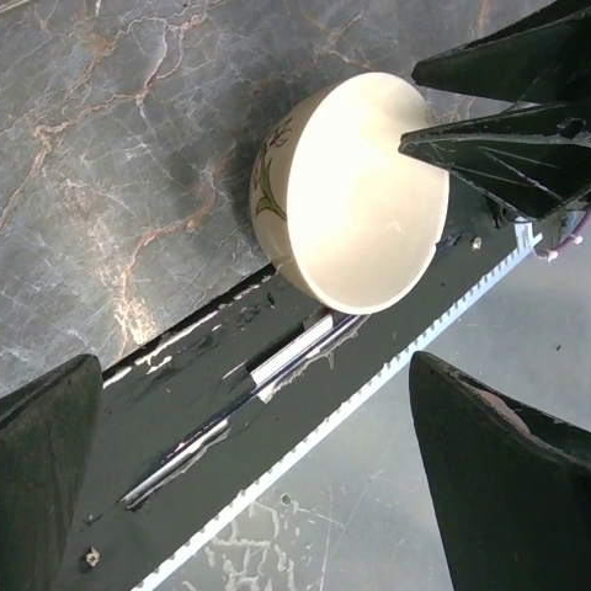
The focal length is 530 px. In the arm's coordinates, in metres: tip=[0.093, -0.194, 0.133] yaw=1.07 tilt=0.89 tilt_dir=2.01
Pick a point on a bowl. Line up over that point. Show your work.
Bowl: pixel (357, 185)
Spot straight below the gripper: (93, 293)
Error right in the picture ≈ 0.136 m
Error up in the picture ≈ 0.049 m
Picture right, in the arm's axes = (cos(yaw), sin(yaw)) = (cos(1.07), sin(1.07)) = (0.480, 0.877)
Picture up, in the arm's axes = (-sin(yaw), cos(yaw)) = (-0.877, 0.480)
Move = error right · picture right + error up · picture up = 0.136 · (0.480, 0.877) + 0.049 · (-0.877, 0.480) = (0.022, 0.143) m
Target = tip + move = (0.093, -0.194) + (0.022, 0.143) = (0.115, -0.051) m
Length of the move = √(0.022² + 0.143²) = 0.145 m
Lined up to begin with (within 0.02 m)? 0.145 ≥ 0.02, so no
